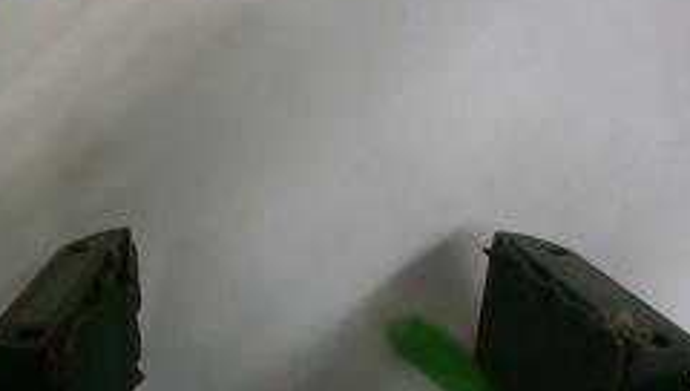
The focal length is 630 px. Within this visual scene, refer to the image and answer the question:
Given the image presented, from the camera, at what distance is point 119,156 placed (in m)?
0.108

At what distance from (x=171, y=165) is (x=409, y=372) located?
5.5 cm

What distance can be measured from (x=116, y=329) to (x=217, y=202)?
34mm

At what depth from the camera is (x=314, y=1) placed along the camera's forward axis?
115 millimetres

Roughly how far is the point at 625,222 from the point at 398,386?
1.88 inches

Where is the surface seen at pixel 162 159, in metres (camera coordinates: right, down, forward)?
(-0.032, -0.006, 0.108)

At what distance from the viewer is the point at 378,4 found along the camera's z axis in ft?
0.380

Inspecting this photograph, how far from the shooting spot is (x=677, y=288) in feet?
0.370

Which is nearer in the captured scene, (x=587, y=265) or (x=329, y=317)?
(x=587, y=265)

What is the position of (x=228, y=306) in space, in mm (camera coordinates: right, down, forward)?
(-20, 19, 105)

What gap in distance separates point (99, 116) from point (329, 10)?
0.148 ft

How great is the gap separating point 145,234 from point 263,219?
0.021 m

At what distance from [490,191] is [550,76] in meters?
0.023

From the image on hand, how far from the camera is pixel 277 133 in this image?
11.1cm

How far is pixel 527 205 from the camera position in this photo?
113mm

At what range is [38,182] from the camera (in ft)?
0.346

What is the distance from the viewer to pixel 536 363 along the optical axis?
0.081 m

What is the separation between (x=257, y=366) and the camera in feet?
0.342

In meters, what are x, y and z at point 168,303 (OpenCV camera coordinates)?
(-0.031, 0.019, 0.104)

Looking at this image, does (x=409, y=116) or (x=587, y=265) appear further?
(x=409, y=116)

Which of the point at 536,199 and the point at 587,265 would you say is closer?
the point at 587,265
